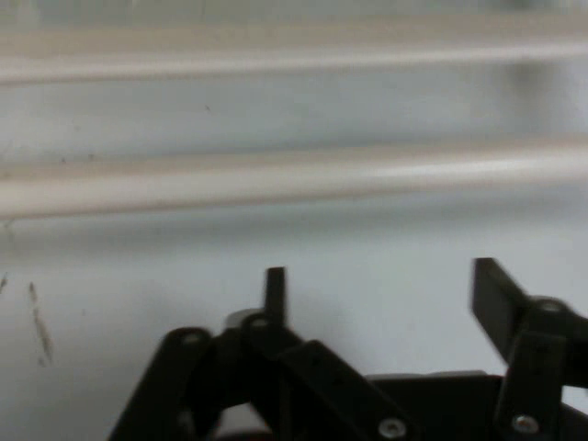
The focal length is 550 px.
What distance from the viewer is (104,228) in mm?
301

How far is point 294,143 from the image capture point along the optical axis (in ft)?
1.06

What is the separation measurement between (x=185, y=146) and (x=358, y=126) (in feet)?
0.34

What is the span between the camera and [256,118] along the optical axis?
0.33 meters

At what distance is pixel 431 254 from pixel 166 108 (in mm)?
173

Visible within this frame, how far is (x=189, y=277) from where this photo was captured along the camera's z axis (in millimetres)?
295

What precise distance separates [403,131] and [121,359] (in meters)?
0.20

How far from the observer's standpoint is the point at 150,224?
0.996 ft

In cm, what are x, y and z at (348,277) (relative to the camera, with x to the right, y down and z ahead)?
(2.9, 3.2, 30.0)

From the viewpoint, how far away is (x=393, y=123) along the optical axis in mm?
333

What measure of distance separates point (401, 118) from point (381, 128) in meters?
0.01

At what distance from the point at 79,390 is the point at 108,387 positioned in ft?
0.05

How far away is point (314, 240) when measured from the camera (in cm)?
30.7

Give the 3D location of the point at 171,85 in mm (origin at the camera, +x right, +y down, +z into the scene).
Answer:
(-73, -79, 329)

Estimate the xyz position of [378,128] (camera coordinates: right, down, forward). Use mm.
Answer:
(50, -55, 331)

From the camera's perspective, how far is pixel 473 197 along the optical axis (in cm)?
32.2

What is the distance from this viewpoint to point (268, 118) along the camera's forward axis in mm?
327

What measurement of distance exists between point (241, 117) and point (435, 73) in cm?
12.4
